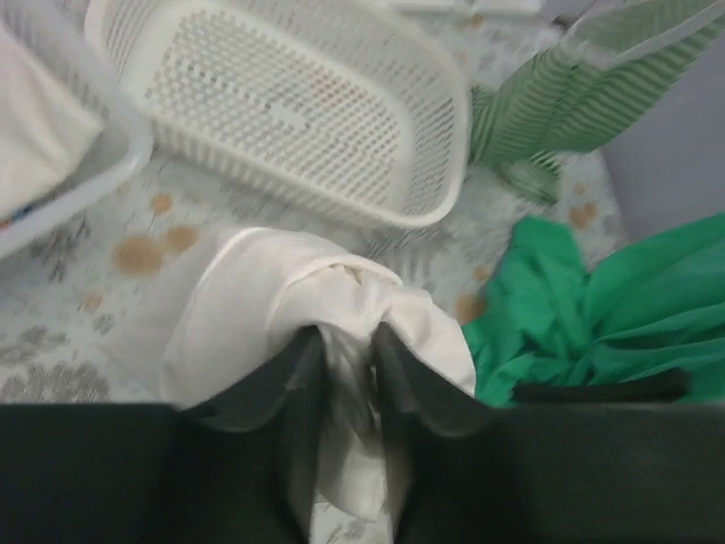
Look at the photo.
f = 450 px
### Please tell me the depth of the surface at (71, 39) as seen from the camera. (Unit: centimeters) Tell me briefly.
Approximately 30.2 cm.

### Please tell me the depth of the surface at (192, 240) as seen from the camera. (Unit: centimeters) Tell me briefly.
Approximately 40.9 cm.

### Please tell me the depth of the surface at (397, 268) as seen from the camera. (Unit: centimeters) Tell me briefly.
Approximately 50.5 cm.

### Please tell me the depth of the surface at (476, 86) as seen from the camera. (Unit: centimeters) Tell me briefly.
Approximately 62.1 cm.

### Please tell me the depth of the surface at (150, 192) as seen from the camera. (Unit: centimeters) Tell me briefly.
Approximately 40.2 cm.

